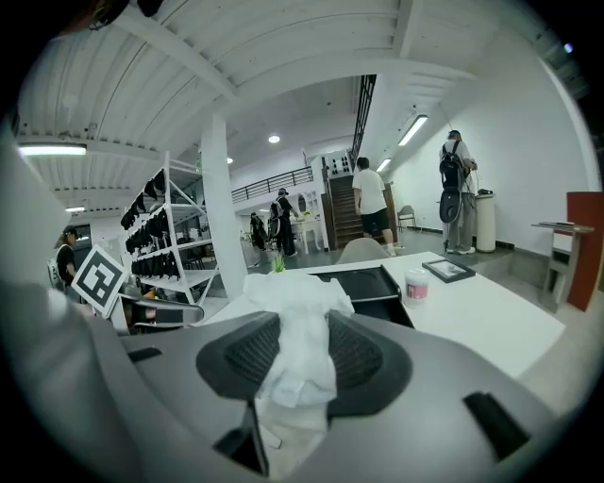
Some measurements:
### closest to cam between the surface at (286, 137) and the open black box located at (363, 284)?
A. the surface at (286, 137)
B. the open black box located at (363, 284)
B

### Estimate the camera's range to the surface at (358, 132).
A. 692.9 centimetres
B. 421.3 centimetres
B

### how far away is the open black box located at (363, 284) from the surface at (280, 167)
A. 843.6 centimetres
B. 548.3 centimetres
A

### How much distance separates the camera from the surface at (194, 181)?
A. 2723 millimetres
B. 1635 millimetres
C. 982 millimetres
B

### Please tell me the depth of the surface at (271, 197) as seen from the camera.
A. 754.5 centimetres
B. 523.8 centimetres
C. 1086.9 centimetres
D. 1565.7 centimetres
A

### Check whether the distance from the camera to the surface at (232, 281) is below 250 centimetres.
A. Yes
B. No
A

